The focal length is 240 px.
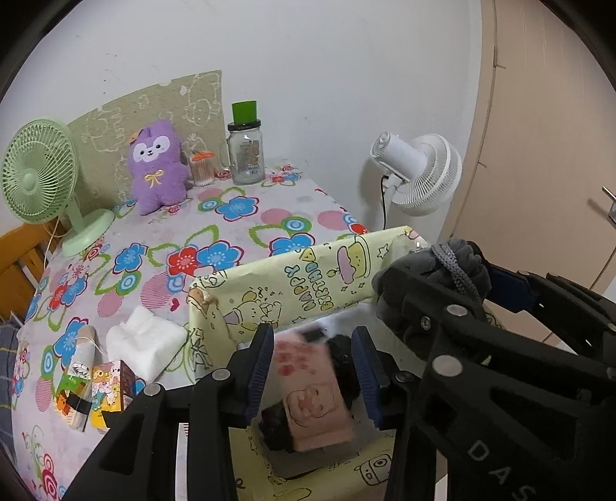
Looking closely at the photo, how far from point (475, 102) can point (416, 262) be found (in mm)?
1188

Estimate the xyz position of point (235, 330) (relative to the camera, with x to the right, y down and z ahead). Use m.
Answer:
(-0.065, 0.053, 0.194)

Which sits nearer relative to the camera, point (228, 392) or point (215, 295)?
point (228, 392)

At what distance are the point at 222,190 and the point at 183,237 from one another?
6.79 inches

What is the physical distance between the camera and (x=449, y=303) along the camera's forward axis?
7.4 centimetres

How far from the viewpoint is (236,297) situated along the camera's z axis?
0.561ft

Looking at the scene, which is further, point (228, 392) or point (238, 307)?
point (238, 307)

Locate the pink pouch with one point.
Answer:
(314, 389)

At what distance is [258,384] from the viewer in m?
0.080

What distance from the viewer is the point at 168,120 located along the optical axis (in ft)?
1.341

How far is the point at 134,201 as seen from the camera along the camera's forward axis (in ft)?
1.541

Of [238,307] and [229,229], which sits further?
[229,229]

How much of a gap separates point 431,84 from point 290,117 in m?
0.576

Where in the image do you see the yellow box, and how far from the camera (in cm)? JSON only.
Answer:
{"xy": [293, 285], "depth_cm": 18.4}

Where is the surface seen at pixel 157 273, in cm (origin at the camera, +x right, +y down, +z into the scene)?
(-22.1, 0.6, 29.2)

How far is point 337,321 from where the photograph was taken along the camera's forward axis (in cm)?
23.4

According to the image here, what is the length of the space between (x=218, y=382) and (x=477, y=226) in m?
1.233

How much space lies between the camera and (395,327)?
0.109m

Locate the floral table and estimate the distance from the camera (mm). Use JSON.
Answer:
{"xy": [239, 231], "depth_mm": 360}

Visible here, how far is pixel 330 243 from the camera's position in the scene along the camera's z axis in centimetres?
18.3
